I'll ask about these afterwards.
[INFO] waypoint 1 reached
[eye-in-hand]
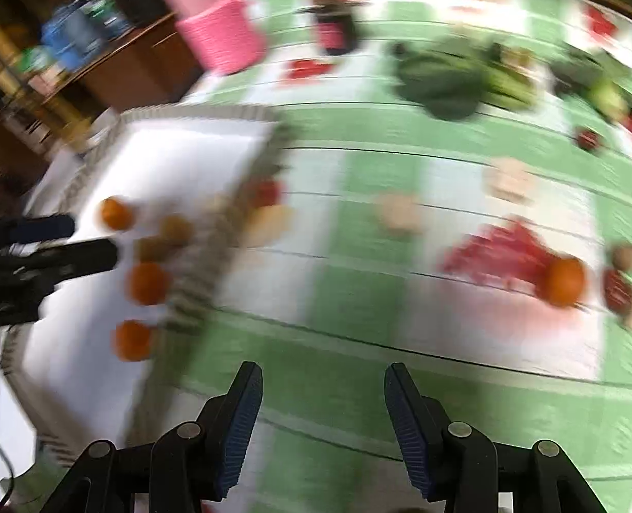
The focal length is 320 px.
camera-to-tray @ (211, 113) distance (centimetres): 26
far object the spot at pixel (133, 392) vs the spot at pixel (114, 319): spot at pixel (114, 319)
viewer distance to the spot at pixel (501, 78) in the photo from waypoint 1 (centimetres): 20
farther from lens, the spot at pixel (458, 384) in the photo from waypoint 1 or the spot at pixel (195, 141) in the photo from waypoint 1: spot at pixel (195, 141) in the photo from waypoint 1
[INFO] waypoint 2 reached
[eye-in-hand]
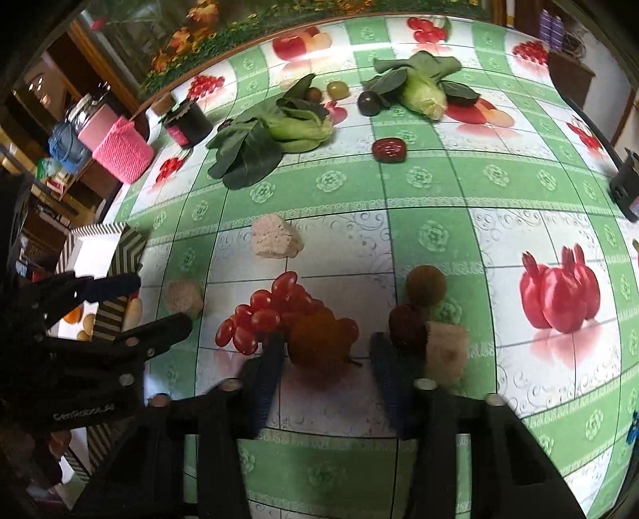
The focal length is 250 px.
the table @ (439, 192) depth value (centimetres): 15
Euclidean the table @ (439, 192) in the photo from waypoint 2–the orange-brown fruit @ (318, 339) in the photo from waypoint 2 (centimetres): 13
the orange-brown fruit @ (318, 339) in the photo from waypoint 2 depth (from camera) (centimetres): 11
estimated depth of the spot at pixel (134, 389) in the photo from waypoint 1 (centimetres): 19
